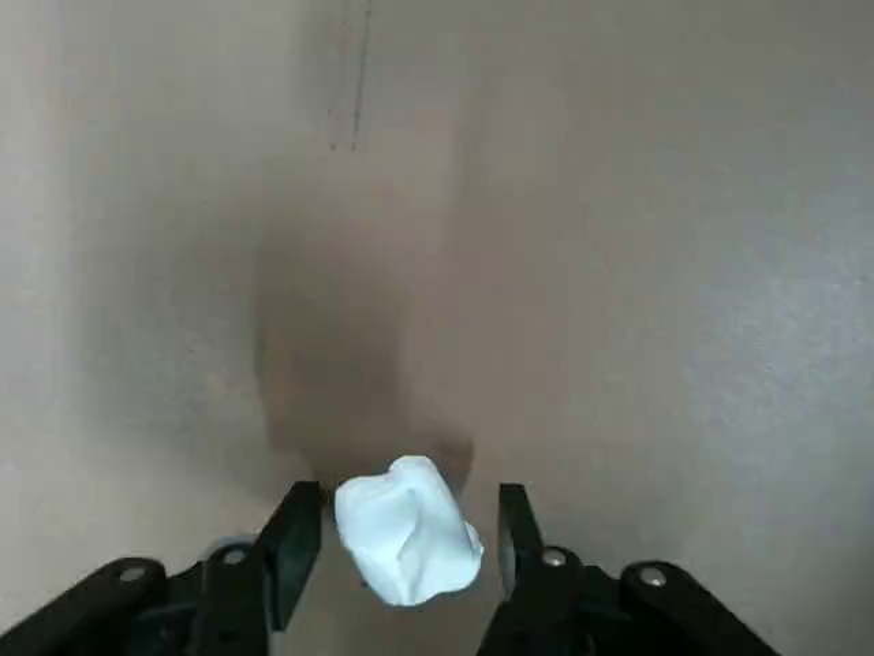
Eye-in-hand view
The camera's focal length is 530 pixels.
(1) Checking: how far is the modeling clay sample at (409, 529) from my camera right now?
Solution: 5.4 inches
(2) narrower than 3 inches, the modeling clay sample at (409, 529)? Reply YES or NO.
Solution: YES
